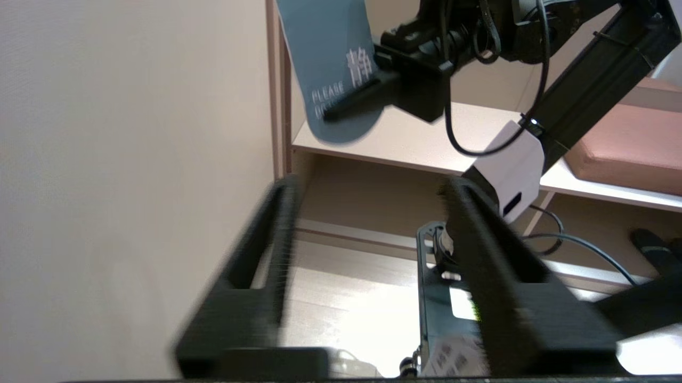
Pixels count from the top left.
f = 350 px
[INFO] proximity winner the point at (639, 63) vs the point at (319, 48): The point at (319, 48).
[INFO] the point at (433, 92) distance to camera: 32cm.
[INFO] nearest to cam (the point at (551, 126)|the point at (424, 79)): The point at (424, 79).
